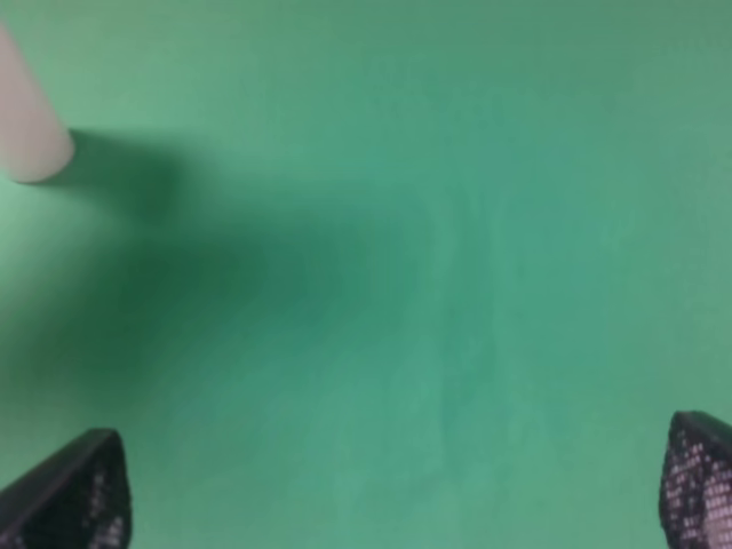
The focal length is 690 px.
Given the spot at pixel (318,94) and the spot at pixel (247,493), the farther one from the lens is the spot at pixel (318,94).
Going straight from the spot at pixel (318,94) to the spot at pixel (690,157) covers 9.7 inches.
Of the spot at pixel (383,134) and the spot at pixel (177,315), the camera is farther from the spot at pixel (383,134).
Measured point to point, the spot at pixel (247,493) and the spot at pixel (383,134) are 9.6 inches apart.
The spot at pixel (690,157) is at a depth of 17.3 inches.
